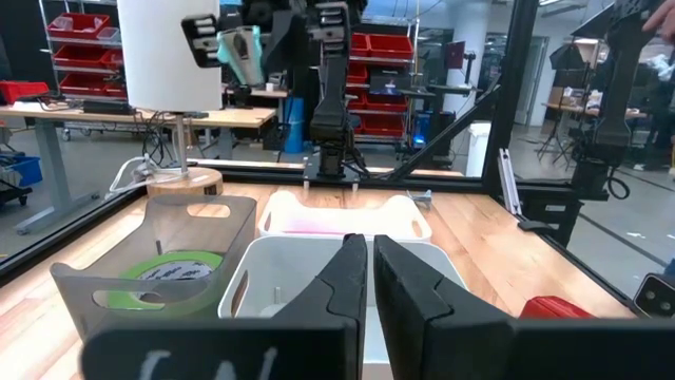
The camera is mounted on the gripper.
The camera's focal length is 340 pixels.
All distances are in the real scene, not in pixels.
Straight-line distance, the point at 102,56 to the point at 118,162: 1.81 metres.
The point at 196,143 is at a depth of 3.85 metres.
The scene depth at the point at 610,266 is 2.16 metres.
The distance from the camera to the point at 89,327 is 0.29 metres.
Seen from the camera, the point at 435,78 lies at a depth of 4.35 metres.
